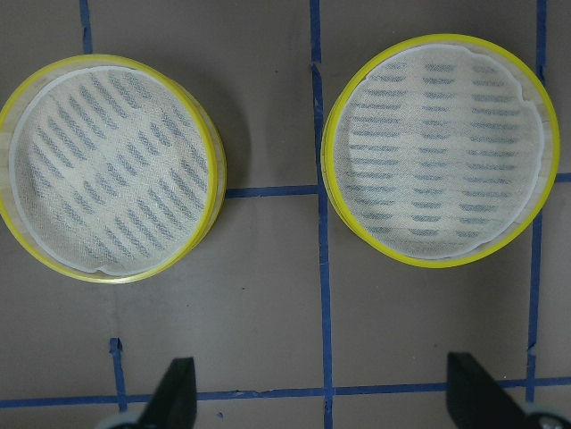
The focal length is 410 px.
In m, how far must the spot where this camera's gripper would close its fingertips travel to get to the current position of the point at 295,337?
0.33

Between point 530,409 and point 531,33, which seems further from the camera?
point 530,409

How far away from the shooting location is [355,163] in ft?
1.41

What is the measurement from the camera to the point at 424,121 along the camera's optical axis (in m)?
0.43

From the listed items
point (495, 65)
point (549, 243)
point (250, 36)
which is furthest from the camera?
point (549, 243)

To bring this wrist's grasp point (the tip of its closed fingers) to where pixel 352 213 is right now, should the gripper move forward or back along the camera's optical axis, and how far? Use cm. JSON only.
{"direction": "forward", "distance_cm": 27.5}

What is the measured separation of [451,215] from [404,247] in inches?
2.36

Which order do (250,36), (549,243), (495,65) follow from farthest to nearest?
(549,243) → (250,36) → (495,65)

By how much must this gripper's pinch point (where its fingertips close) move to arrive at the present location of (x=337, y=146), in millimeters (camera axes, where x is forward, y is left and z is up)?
(266, -40, 128)

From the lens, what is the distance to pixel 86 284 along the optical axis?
475 millimetres

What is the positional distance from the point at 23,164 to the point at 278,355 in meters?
0.34

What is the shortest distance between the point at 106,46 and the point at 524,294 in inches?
21.11

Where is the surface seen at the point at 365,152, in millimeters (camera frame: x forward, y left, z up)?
(428, -80, 64)

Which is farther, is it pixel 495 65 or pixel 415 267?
pixel 415 267

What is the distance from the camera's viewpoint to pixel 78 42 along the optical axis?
0.44m

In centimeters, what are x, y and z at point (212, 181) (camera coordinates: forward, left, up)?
(39.5, 7.1, 3.1)

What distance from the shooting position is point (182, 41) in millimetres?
437

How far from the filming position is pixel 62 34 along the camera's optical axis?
438 millimetres

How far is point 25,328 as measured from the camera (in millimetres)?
484

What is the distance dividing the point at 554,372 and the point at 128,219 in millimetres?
514

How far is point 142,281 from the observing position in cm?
47.3

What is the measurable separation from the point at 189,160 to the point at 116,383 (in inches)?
11.18

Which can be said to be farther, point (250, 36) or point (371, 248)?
point (371, 248)

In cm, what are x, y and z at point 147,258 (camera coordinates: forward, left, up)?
(43.1, 14.5, -4.6)

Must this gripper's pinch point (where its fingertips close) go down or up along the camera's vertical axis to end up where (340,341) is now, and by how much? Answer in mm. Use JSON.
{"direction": "down", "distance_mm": 90}

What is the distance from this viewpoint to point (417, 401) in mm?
490

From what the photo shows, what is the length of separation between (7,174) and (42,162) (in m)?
0.03
